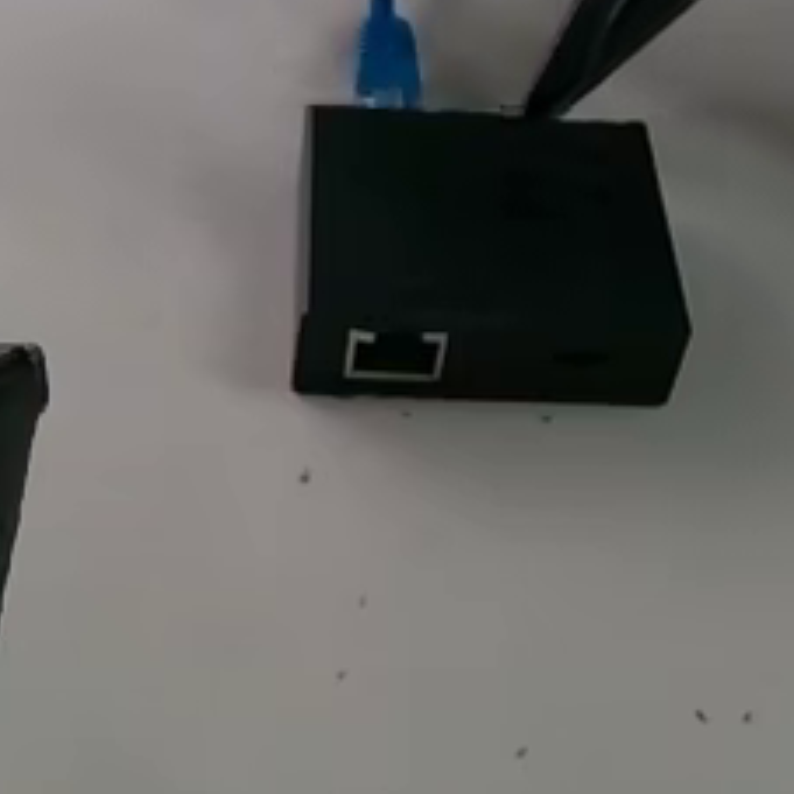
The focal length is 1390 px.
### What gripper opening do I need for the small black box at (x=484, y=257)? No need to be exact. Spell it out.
five centimetres

